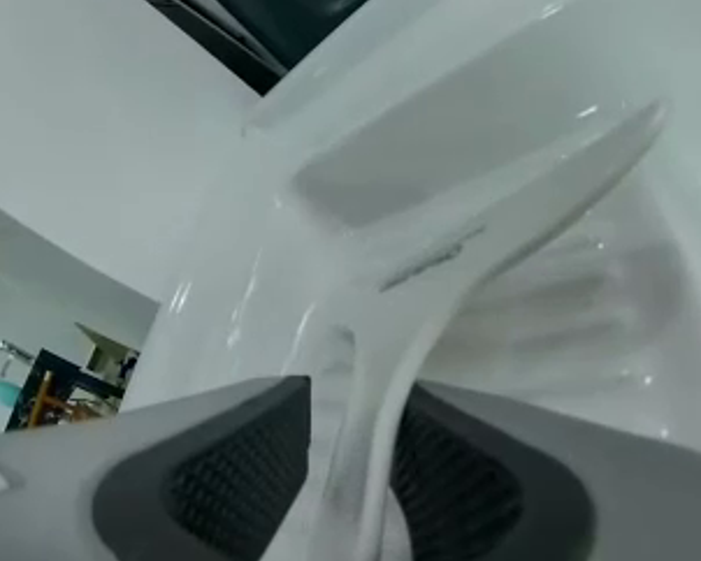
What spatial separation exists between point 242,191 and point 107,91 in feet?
0.426

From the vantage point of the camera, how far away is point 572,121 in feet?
0.456

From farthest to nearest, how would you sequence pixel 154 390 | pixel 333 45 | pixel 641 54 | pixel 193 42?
pixel 193 42, pixel 333 45, pixel 154 390, pixel 641 54

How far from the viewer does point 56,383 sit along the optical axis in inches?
35.34

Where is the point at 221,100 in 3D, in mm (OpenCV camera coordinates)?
(-119, -160, 280)

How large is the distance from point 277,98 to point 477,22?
18.2 centimetres

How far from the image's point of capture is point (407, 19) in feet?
0.601

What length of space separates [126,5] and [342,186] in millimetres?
263

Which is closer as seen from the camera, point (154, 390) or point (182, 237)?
point (154, 390)

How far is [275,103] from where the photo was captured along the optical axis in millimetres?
268

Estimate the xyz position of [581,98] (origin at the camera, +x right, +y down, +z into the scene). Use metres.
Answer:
(0.108, -0.079, 0.130)

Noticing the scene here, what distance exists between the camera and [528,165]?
15.7 centimetres

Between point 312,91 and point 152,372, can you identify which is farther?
point 312,91

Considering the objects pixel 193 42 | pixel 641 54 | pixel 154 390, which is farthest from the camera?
pixel 193 42

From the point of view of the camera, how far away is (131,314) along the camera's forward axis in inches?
9.61

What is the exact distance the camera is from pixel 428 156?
0.174 metres

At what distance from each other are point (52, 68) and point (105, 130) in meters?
0.063

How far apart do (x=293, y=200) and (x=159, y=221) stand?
9.7 cm

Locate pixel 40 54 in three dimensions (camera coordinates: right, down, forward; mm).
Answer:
(-219, -145, 162)

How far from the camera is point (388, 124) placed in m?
0.167

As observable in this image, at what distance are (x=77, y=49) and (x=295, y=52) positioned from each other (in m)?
0.343

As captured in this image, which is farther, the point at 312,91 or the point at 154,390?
the point at 312,91

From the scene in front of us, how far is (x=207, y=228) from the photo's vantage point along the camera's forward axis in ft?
0.754
